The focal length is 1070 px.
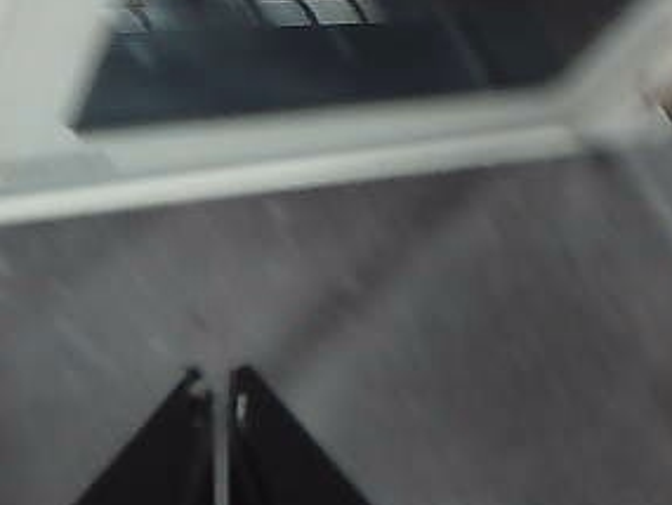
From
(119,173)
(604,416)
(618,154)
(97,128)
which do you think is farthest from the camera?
(618,154)

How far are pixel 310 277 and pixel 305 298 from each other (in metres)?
0.011

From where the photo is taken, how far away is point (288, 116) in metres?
0.396

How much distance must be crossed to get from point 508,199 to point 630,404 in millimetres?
106

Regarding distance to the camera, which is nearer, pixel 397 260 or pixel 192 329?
pixel 192 329

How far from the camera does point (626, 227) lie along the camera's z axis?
54.4 cm

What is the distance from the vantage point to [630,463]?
46.7 cm

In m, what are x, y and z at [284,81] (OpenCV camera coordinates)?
(-0.022, -0.075, 0.464)

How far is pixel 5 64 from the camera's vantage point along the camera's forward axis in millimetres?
295

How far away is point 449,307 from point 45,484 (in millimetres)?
190

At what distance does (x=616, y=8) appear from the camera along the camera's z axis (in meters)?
0.440

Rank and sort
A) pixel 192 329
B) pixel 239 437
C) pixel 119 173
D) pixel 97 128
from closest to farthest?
pixel 239 437
pixel 97 128
pixel 119 173
pixel 192 329

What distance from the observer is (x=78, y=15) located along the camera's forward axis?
28.9cm

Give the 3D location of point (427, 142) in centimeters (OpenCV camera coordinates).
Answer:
(4.0, -4.7, 46.5)

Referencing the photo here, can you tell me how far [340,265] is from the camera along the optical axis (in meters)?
0.457

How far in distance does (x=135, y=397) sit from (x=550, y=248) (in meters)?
0.220

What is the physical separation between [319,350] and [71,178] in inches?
4.88

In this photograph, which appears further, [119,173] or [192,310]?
[192,310]

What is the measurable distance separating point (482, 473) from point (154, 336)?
13.7 centimetres

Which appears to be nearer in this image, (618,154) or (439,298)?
(439,298)

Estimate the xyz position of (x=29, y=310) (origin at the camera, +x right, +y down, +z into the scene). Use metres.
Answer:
(-0.112, 0.022, 0.386)

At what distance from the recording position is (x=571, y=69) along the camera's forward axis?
1.531ft

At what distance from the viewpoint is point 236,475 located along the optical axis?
0.101 meters
